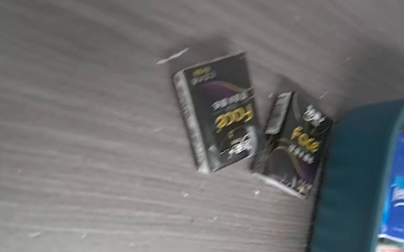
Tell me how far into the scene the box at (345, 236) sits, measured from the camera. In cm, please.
22.9 cm
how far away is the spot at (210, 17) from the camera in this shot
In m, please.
0.227 m
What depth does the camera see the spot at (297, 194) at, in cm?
23.9 cm
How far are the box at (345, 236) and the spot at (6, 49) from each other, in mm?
243 mm
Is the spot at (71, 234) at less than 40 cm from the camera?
yes
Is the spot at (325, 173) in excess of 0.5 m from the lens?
no
